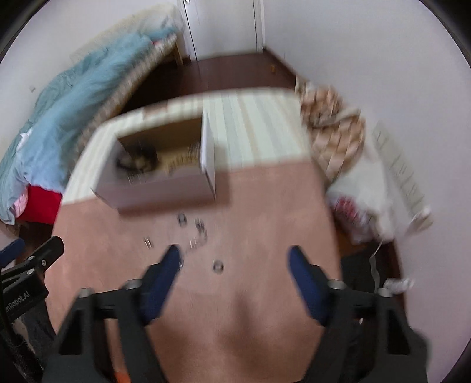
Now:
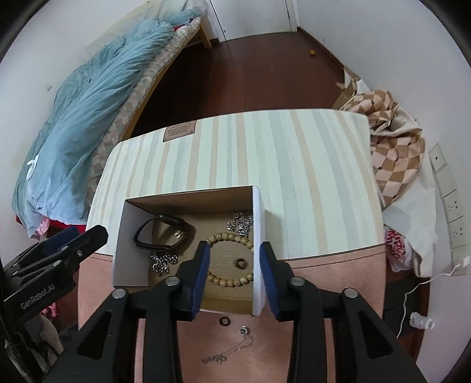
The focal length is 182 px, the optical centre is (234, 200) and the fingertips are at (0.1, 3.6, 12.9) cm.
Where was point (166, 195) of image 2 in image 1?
[141, 131]
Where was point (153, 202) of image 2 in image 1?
[134, 136]
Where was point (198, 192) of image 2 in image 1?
[164, 126]
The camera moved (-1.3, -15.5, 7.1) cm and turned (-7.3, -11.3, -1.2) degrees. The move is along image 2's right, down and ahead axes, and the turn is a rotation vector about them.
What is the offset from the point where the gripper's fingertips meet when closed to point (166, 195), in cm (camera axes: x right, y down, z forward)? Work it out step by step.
Same point in image 1: (141, 131)
Lens distortion: too large to triangulate
Depth ≈ 19.6 cm
Right of the camera ≈ -7.7 cm
Down from the camera ≈ -0.6 cm
From the fingertips = (right, down, depth) - fingertips = (-7.7, -0.6, 19.6) - (0.1, 3.6, 12.9) = (-7.8, -4.2, 6.7) cm
Between the fingers? no
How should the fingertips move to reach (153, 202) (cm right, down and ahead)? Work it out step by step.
Same point in image 1: (134, 136)
Lens distortion: too large to triangulate
Depth ≈ 21.4 cm
Right of the camera ≈ -10.2 cm
Down from the camera ≈ 0.3 cm
From the fingertips = (right, down, depth) - fingertips = (-10.2, 0.3, 21.4) - (0.1, 3.6, 12.9) = (-10.3, -3.3, 8.5) cm
Between the fingers? no
